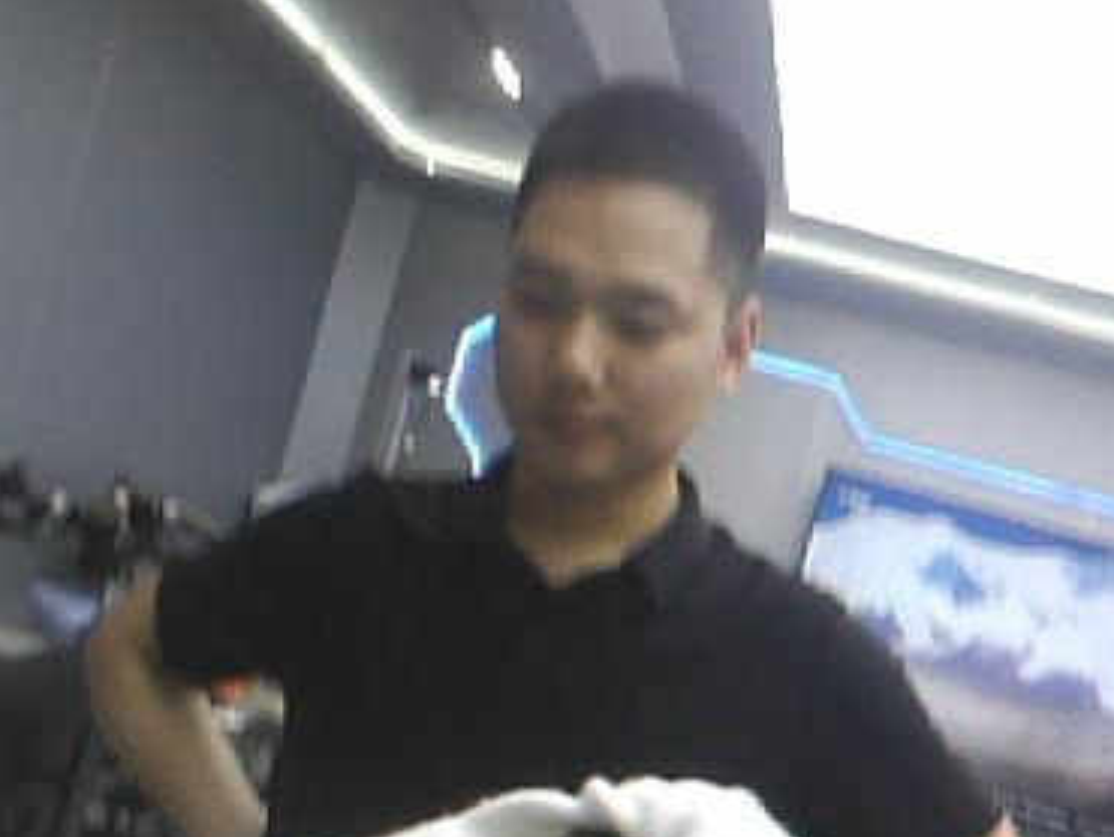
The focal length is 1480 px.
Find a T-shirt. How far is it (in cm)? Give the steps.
Position in the image: (447, 681)
Endpoints: (161, 645), (918, 697)
Apparent size = sqrt((918 - 161)^2 + (697 - 645)^2) = 759 px
True size: about 59.0 cm
Depth = focal length * true size / apparent size = 1480 * 59.0 / 759 = 115.0 cm
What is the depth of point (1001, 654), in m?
5.097
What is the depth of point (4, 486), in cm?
296.2
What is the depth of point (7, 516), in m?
2.955
